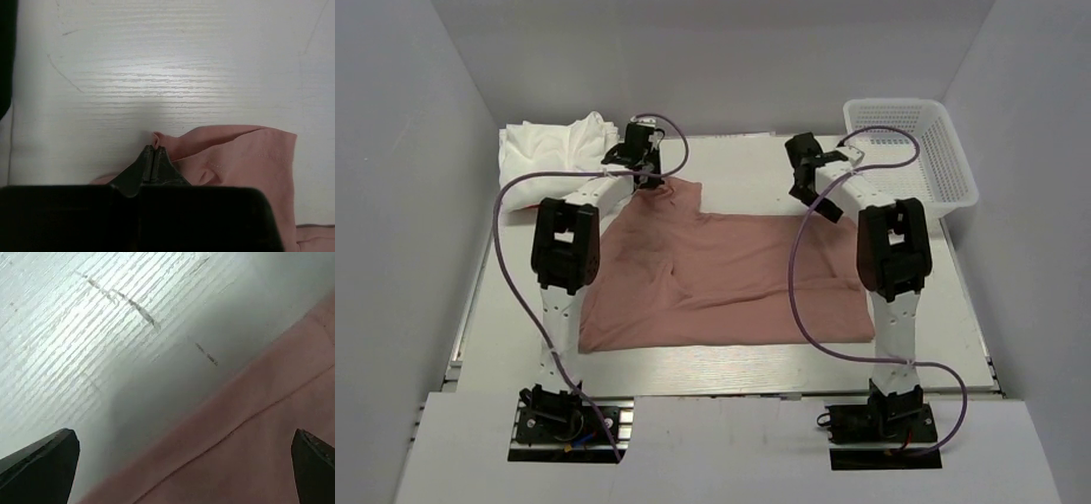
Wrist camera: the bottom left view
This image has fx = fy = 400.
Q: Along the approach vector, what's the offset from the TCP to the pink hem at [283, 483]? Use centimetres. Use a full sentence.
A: Ignoring sideways offset, the pink hem at [283, 483] is ahead of the fingertips along the approach axis by 0.7 centimetres.
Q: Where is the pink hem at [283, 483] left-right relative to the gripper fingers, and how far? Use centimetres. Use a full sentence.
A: The arm's lateral step to align the jaws with the pink hem at [283, 483] is 4.5 centimetres to the right.
